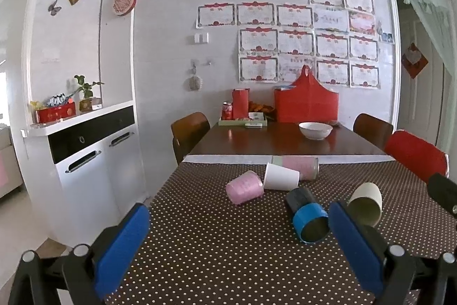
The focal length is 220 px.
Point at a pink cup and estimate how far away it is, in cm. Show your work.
Pixel: (246, 187)
Edge pixels: (226, 193), (261, 181)
Span in the image = sqrt((261 - 226)**2 + (193 - 181)**2) = 37 px
Actual span ~ 8.7 cm
Distance = focal length * actual span / span in the image = 220 * 8.7 / 37 = 51.7 cm
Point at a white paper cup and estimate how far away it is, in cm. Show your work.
Pixel: (280, 177)
Edge pixels: (279, 189), (283, 167)
Span in the image = sqrt((283 - 279)**2 + (189 - 167)**2) = 22 px
Actual span ~ 5.8 cm
Distance = focal length * actual span / span in the image = 220 * 5.8 / 22 = 58.0 cm
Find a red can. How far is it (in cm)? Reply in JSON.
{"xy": [227, 105], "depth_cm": 139.4}
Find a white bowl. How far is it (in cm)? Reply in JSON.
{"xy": [315, 131], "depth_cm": 97.4}
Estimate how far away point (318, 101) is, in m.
1.310
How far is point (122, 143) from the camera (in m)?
1.442
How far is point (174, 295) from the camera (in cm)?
25.7
